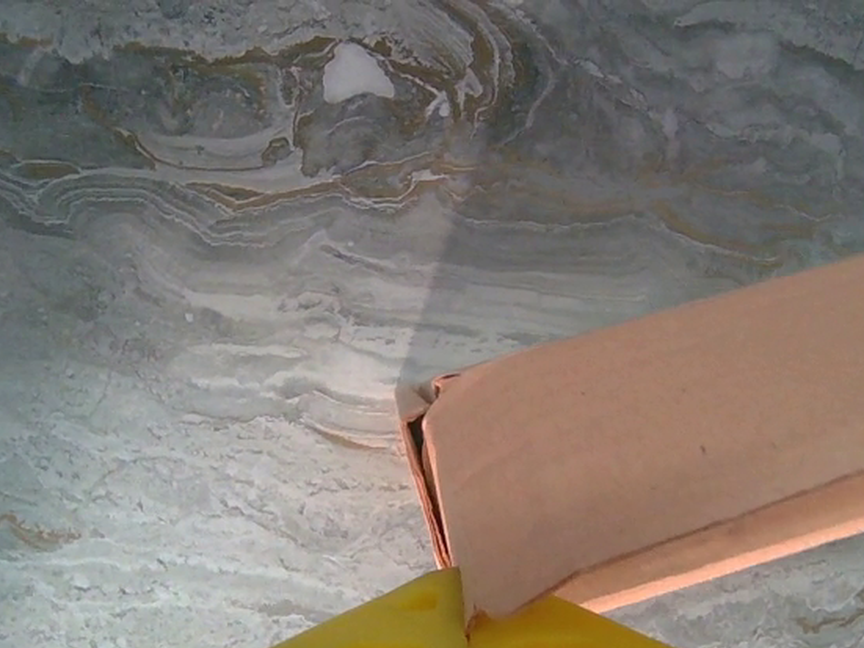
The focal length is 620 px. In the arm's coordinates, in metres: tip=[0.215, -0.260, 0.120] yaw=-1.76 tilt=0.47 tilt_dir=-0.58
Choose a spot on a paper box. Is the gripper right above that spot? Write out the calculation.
Paper box: at (809, 430)
Going straight down, the gripper lands at: (401, 483)
Error right in the image ≈ 0.046 m
Error up in the image ≈ 0.027 m
Image right, in the arm's axes = (cos(yaw), sin(yaw)) = (cos(-1.76), sin(-1.76)) = (-0.188, -0.982)
Image up, in the arm's axes = (-sin(yaw), cos(yaw)) = (0.982, -0.188)
Move = error right × image right + error up × image up = 0.046 × (-0.188, -0.982) + 0.027 × (0.982, -0.188) = (0.018, -0.050) m
Goal = tip + move = (0.215, -0.260) + (0.018, -0.050) = (0.233, -0.310) m
Length of the move = √(0.018² + (-0.050)²) = 0.053 m
Lined up (within 0.02 m)? 0.053 ≥ 0.02, so no
